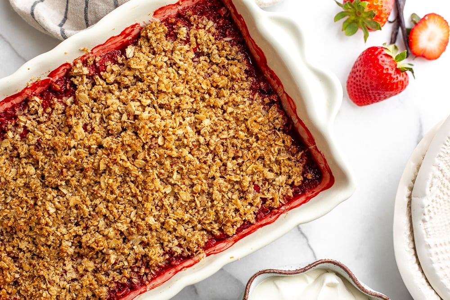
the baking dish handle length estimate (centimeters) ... 7.9
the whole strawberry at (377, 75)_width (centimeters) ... 4.2
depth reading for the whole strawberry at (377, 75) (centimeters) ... 53.7
